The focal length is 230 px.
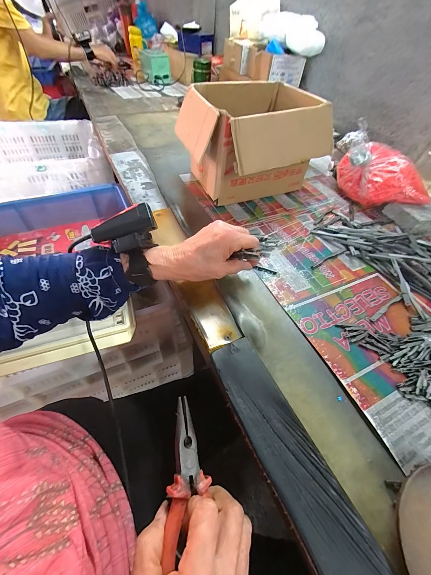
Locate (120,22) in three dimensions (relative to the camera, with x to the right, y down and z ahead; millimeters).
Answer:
(-579, -1621, 1418)

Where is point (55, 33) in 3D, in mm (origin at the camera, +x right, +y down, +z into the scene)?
(-721, -1146, 1047)

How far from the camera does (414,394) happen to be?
0.25 m

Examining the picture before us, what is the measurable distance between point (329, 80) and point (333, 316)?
0.74 meters

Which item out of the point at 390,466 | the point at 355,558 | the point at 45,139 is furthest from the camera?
the point at 45,139

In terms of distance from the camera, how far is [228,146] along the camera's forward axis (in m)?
0.37

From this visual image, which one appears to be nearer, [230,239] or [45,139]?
[230,239]

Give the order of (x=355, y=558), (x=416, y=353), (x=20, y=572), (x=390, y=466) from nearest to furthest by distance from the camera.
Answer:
(x=20, y=572), (x=355, y=558), (x=390, y=466), (x=416, y=353)

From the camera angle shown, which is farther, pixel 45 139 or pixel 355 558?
pixel 45 139

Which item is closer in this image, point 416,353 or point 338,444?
point 338,444

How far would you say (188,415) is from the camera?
0.748 ft

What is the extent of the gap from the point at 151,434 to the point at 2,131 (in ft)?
3.75

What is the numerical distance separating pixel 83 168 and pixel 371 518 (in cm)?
96.2

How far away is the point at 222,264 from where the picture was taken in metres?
0.29

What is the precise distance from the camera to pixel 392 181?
42.9cm

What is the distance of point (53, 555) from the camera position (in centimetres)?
16.7

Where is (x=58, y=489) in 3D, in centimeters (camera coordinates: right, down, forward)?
(-14.0, 18.0, 20.6)

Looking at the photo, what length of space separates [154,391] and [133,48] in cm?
176.3

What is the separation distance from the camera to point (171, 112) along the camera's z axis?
0.79 meters

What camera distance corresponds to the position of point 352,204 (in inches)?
19.23

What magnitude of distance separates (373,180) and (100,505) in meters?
0.63

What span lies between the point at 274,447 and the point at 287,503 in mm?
37

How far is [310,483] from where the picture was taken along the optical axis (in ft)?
0.63
